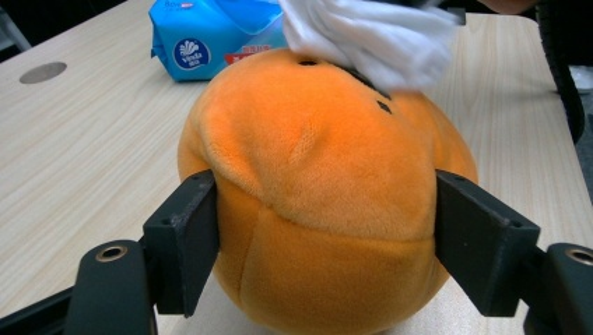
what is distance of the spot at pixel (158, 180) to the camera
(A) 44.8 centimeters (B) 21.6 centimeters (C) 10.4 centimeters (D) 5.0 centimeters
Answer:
(B) 21.6 centimeters
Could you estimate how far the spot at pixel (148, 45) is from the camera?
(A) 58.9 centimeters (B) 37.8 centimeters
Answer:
(B) 37.8 centimeters
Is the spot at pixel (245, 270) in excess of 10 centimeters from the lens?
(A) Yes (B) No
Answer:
(B) No
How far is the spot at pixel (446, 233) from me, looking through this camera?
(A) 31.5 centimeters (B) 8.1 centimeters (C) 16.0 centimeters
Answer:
(B) 8.1 centimeters
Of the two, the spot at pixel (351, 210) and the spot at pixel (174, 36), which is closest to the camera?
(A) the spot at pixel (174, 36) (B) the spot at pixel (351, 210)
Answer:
(B) the spot at pixel (351, 210)
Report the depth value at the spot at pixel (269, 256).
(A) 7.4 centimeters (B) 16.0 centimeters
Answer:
(A) 7.4 centimeters
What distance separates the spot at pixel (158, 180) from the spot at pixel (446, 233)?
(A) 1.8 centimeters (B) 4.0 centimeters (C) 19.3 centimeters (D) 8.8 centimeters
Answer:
(C) 19.3 centimeters
